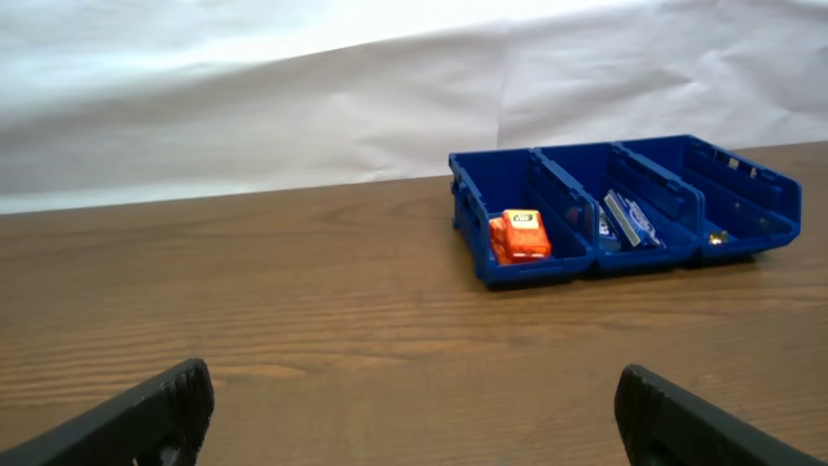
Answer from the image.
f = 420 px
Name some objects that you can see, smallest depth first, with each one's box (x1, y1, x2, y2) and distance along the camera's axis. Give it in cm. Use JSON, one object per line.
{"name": "orange snack packet", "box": [502, 210, 552, 261], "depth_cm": 38.7}
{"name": "blue plastic bin", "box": [537, 142, 701, 269], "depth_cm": 39.8}
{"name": "blue and white packet", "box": [604, 189, 664, 249], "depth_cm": 39.9}
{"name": "blue plastic bin", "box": [620, 135, 802, 258], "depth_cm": 40.7}
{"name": "orange snack packet", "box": [489, 217, 512, 265], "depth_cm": 41.6}
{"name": "blue plastic bin", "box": [449, 149, 594, 285], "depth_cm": 49.7}

